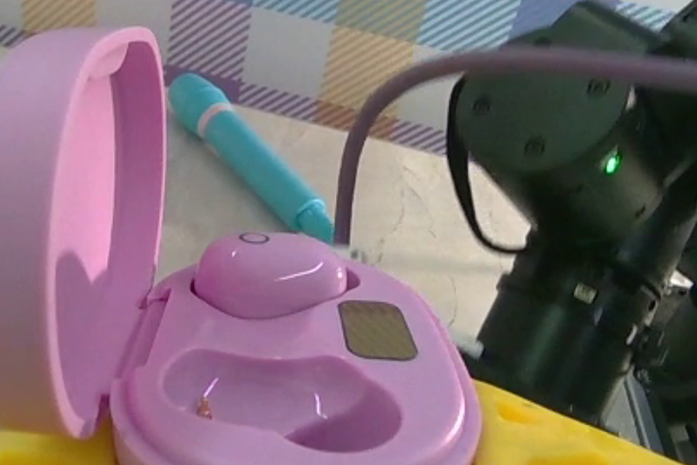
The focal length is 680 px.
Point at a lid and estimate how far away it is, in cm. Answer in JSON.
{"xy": [52, 132], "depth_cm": 5.4}
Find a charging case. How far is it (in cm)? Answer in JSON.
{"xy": [285, 394], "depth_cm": 7.4}
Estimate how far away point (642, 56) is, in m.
0.207
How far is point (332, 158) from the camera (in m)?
0.631
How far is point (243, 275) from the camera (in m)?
0.087
